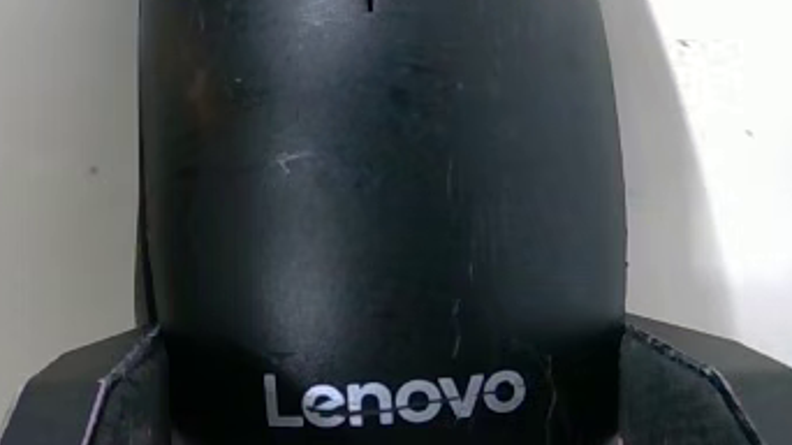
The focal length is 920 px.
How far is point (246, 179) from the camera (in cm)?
9.5
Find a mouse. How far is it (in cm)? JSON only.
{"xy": [383, 239], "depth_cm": 8.9}
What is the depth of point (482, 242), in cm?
9.0
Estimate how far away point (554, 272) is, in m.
0.09
